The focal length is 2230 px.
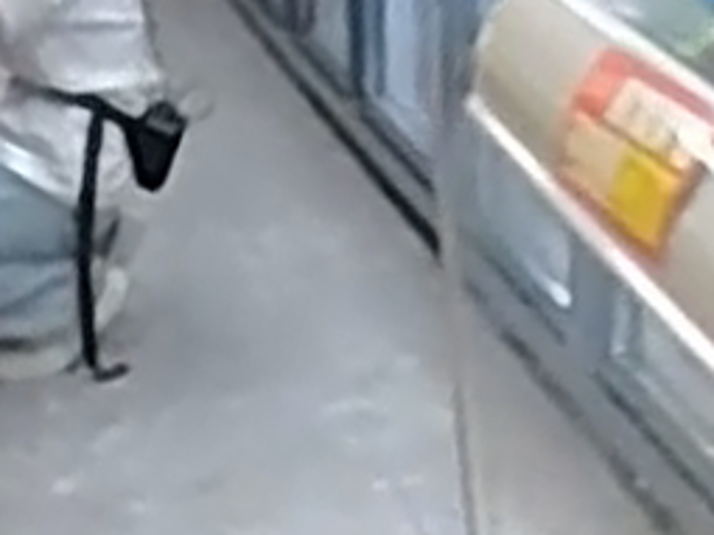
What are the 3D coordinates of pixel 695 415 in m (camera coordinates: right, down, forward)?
(0.380, 0.166, 2.535)

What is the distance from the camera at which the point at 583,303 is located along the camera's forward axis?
108.61 inches

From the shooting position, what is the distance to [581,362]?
9.164 ft

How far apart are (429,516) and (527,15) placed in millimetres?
2291

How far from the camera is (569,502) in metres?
2.868

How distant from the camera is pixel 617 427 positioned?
269.8 cm

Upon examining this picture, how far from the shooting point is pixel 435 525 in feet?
8.691

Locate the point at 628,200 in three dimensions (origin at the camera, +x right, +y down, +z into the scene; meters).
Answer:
(0.044, -0.011, 0.366)

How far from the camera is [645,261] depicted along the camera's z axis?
0.354 m

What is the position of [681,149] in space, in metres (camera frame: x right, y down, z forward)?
(0.051, -0.018, 0.353)

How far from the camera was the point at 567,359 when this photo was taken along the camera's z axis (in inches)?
112.35

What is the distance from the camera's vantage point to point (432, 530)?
2644mm

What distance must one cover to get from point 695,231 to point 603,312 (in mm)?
2392

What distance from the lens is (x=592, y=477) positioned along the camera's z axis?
9.259 feet
